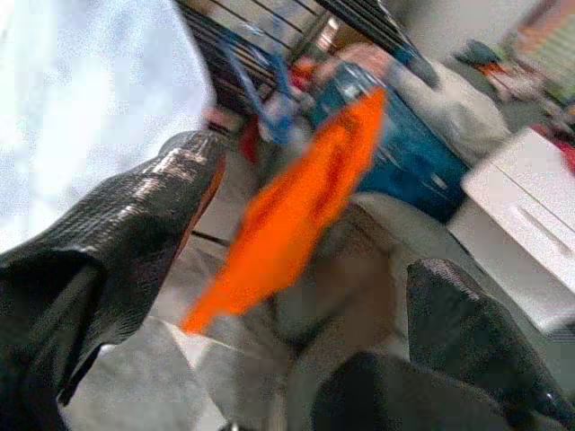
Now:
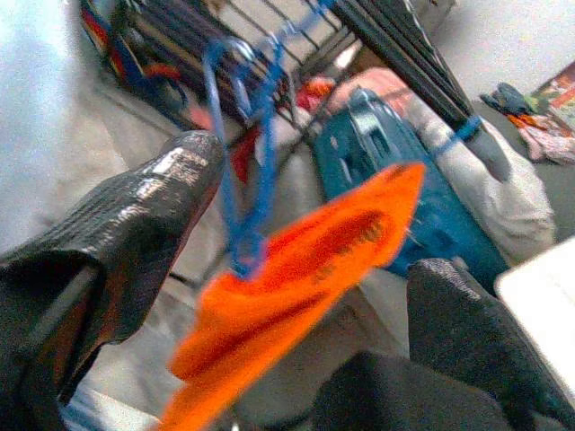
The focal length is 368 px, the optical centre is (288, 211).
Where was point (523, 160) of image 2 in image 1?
[477, 93]
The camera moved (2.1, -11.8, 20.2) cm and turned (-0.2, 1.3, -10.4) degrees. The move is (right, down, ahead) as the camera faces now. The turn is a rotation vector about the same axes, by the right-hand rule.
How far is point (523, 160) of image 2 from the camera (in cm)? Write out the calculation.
In image 1: (477, 93)
Lens distortion: small
With the camera's turn undone = (477, 93) rotated by (0.2, -1.3, 10.4) degrees = (485, 128)
Disparity in x = 485 - 523 = -38 px
Pixels from centre = 485 - 288 = 197 px
Depth = (focal length * move right - pixels from centre * move ahead) / disparity = (368 * 2.1 - 197 * 20.2) / (-38) = (772.8 - 3979.4) / (-38) = -3206.6 / (-38) = 84.4 cm
